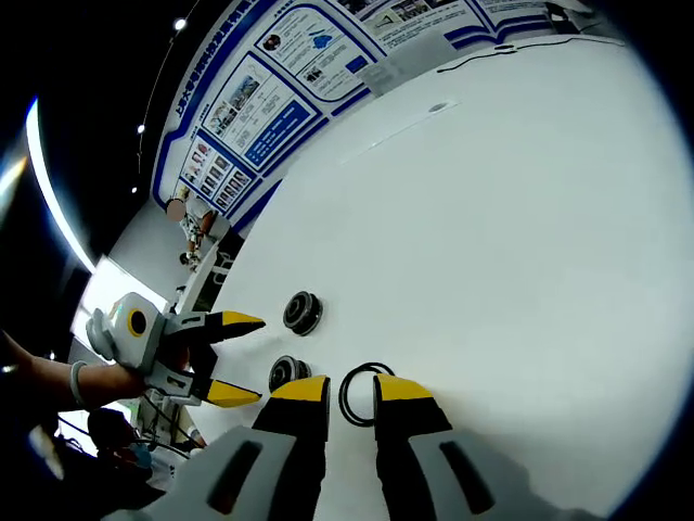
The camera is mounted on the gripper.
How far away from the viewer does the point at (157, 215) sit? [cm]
311.0
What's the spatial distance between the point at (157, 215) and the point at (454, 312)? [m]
4.880
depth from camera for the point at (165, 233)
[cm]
319.1
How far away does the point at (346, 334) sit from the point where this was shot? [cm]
18.5
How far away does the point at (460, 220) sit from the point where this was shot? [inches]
6.6
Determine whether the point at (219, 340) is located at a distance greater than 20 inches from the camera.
No.
